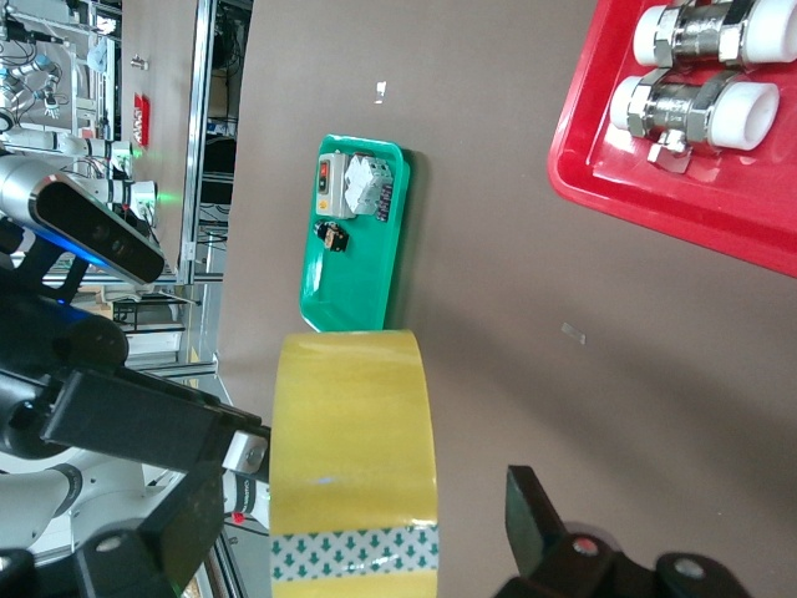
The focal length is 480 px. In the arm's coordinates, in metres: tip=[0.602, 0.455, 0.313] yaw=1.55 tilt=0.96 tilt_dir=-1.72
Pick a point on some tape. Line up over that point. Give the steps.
Tape: at (355, 450)
Going straight down, the gripper lands at: (369, 476)
Offset right in the image ≈ 0.001 m
Offset up in the image ≈ 0.010 m
Image right, in the arm's axes = (cos(yaw), sin(yaw)) = (cos(1.55), sin(1.55)) = (0.021, 1.000)
Image up, in the arm's axes = (-sin(yaw), cos(yaw)) = (-1.000, 0.021)
Move = offset right * image right + offset up * image up = 0.001 * (0.021, 1.000) + 0.010 * (-1.000, 0.021) = (-0.010, 0.001) m
Target = tip + move = (0.602, 0.455) + (-0.010, 0.001) = (0.592, 0.456) m
Distance to move = sqrt((-0.010)^2 + 0.001^2) = 0.010 m
Already lined up (within 0.02 m)? 0.010 < 0.02, so yes
